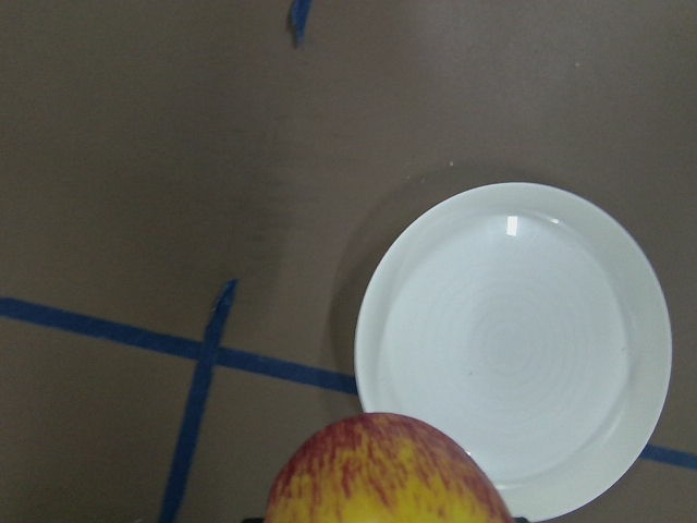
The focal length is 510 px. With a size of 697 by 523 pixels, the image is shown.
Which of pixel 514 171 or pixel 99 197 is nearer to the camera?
pixel 99 197

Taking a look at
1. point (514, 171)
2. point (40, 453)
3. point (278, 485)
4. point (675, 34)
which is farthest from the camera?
point (675, 34)

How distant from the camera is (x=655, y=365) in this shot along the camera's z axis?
300mm

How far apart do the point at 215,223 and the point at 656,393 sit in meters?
0.272

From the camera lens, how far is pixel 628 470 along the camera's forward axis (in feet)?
1.014

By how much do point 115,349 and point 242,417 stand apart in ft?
0.239

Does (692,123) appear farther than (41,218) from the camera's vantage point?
Yes

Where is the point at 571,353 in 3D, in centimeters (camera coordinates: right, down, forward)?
(13.1, 5.3, 29.9)

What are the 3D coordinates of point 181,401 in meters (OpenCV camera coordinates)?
(-0.086, 0.070, 0.261)

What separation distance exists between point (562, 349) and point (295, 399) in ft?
0.518

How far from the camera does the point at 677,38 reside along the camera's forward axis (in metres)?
0.315

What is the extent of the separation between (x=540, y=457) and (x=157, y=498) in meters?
0.213

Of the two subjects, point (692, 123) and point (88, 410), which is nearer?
point (88, 410)

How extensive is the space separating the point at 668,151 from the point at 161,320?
31.3 cm

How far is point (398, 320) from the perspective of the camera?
28.1 cm

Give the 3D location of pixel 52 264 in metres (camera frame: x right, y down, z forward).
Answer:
(-0.147, 0.000, 0.250)

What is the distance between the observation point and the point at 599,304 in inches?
11.87

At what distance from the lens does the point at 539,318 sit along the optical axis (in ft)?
0.968

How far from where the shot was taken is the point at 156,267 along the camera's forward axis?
259 millimetres

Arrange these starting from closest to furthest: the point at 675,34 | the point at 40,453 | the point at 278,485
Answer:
the point at 278,485
the point at 40,453
the point at 675,34

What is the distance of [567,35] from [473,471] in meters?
0.270

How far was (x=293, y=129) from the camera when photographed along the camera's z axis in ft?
0.894

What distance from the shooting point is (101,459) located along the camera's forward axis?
253mm
